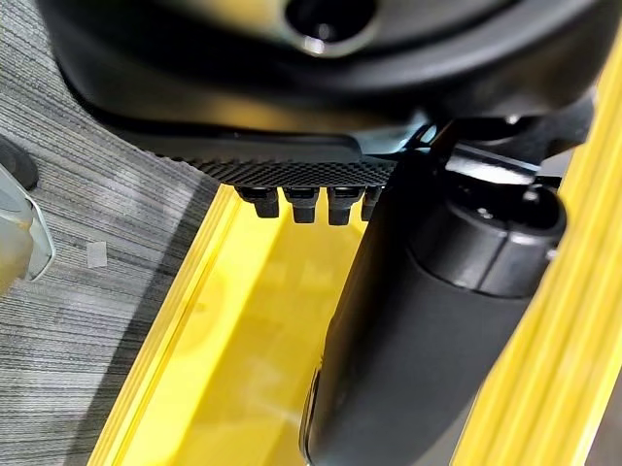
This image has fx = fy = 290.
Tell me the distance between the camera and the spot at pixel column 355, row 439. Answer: Roughly 0.090 m
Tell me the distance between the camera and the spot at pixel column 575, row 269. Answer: Roughly 0.170 m
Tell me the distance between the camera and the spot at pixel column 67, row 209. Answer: Roughly 0.439 m
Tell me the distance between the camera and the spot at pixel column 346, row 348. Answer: Roughly 0.078 m
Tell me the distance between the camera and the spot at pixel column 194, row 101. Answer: Roughly 0.051 m
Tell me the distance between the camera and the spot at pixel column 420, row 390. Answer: Roughly 0.073 m
